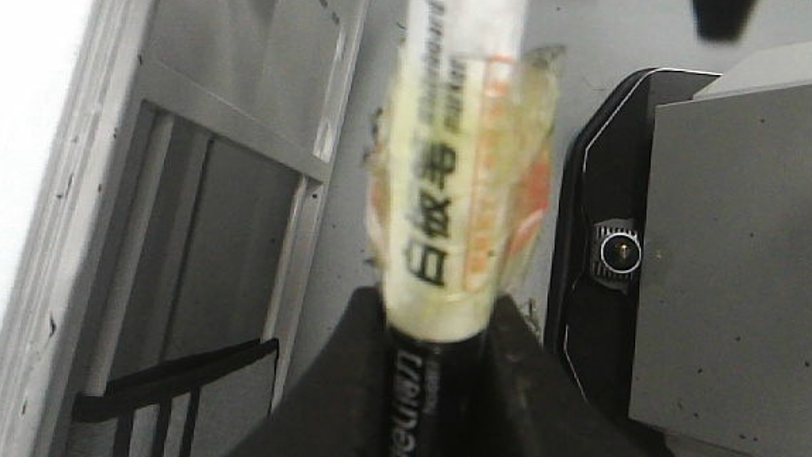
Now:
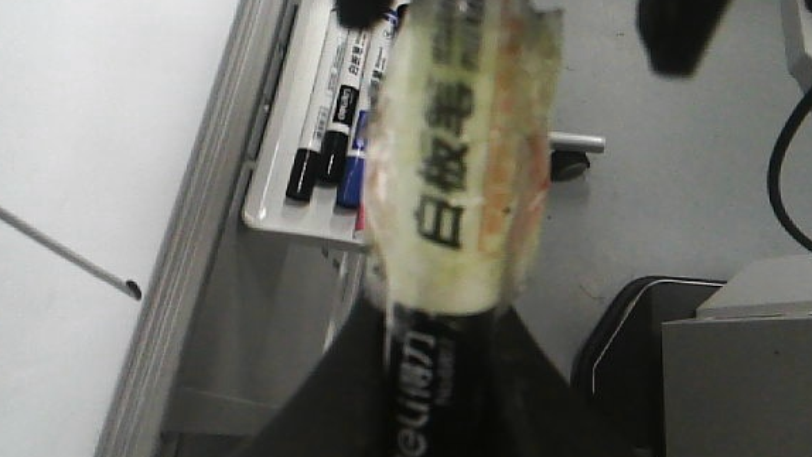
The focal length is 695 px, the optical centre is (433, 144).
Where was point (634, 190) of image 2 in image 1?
out of view
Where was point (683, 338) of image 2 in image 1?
[675, 117]
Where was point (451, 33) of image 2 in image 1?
moved
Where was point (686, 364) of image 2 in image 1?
[674, 140]
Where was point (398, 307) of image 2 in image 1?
moved
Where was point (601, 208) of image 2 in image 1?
[612, 1]
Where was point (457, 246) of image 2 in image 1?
moved
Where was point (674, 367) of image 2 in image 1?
[662, 144]
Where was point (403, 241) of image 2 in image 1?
moved
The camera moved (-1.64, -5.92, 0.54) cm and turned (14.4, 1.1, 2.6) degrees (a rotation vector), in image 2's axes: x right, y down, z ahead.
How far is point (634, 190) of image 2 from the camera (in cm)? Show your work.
Same point in image 1: out of view, so can't triangulate
Estimated depth ≈ 113.8 cm
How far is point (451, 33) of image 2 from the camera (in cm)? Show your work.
Same point in image 1: it moved, so can't triangulate
Estimated depth ≈ 8.3 cm
